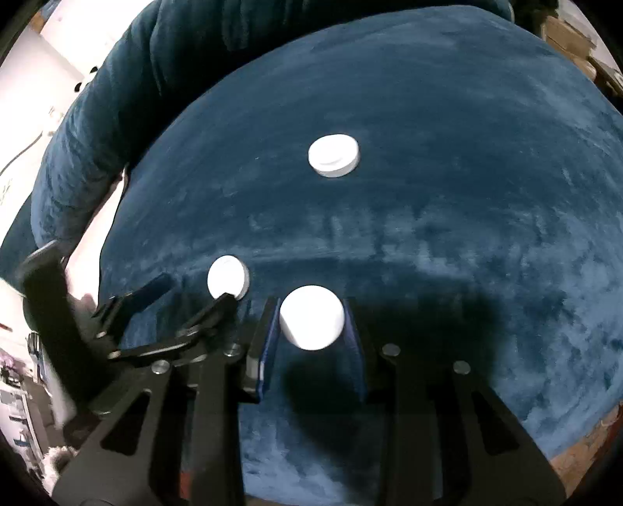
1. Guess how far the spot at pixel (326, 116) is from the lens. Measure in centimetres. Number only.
22.7
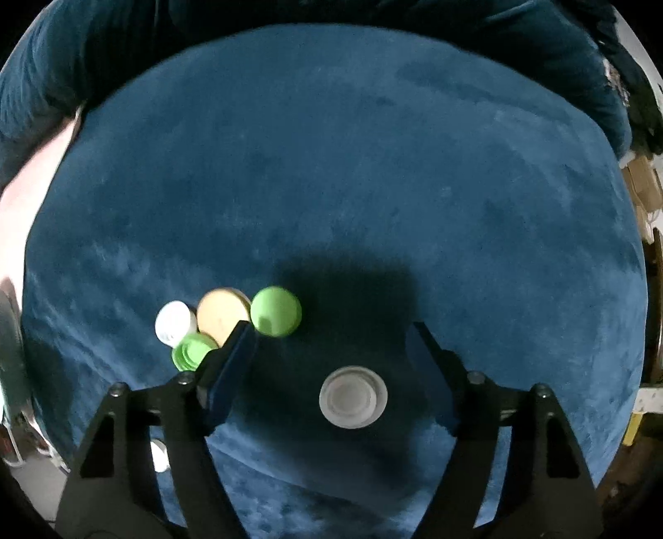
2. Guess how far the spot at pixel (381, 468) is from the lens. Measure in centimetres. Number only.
12.8
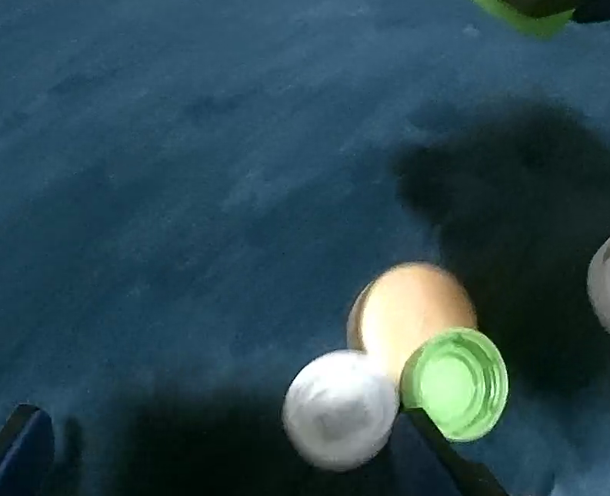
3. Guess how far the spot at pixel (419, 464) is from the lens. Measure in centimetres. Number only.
9.7
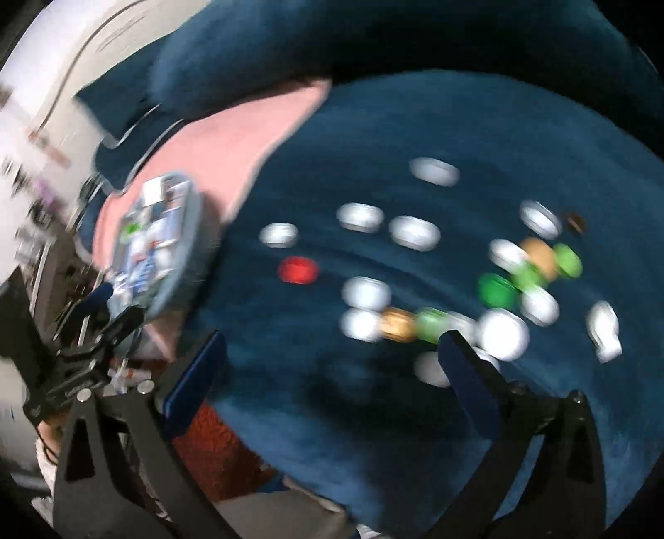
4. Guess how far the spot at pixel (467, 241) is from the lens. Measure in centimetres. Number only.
22.3
